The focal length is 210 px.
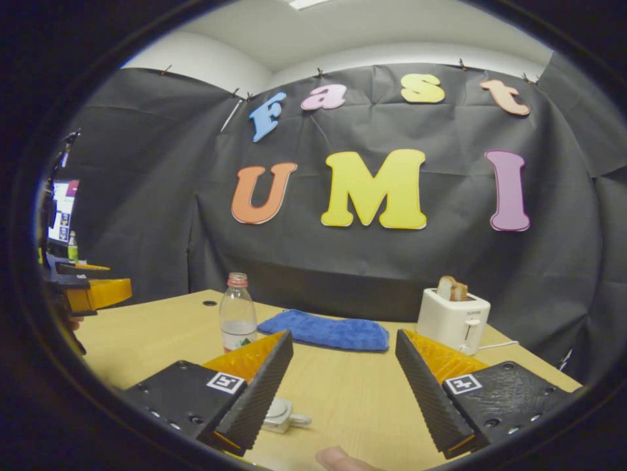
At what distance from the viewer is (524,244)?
400 mm

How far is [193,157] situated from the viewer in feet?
3.36

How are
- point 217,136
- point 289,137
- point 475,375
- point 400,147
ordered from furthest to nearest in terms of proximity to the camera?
point 217,136 > point 289,137 > point 400,147 > point 475,375

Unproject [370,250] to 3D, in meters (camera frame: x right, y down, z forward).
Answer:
(0.185, 0.054, 0.660)

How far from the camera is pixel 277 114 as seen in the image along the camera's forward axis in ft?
3.22

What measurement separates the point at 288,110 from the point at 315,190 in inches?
24.38

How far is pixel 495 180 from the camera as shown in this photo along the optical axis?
0.46 m

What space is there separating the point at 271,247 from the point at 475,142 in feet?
2.94

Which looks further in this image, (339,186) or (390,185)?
(339,186)

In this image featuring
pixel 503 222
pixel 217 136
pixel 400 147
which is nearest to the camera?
pixel 503 222

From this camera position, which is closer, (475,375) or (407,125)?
(475,375)

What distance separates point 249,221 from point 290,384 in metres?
0.73

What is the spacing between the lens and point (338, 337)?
1.615 ft

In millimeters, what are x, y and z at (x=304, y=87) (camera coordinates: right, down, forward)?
(-102, -983, 949)

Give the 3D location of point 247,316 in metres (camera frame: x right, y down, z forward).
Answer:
(-0.110, 0.142, 0.299)

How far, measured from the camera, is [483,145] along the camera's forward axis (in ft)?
1.60

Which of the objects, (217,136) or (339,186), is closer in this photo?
(339,186)

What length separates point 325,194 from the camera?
30.10 inches

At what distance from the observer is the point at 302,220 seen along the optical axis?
78.0cm

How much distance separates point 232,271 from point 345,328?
588 mm

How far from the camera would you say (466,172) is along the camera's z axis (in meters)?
0.52

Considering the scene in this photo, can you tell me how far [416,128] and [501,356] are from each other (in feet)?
2.98

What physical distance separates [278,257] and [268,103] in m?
1.07
